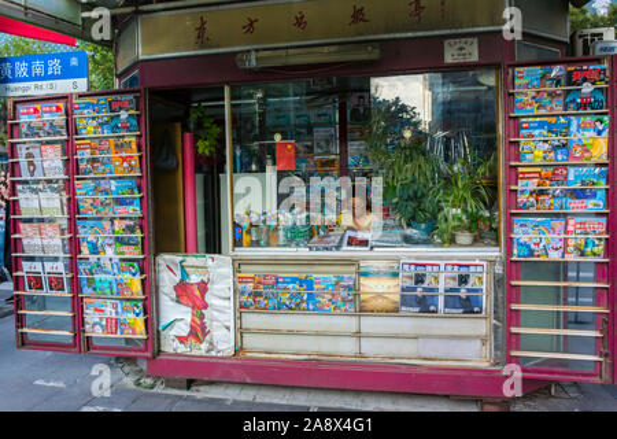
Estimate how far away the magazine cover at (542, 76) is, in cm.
348.8
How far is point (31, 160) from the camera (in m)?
4.348
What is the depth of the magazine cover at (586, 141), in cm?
343.4
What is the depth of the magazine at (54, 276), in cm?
434.4
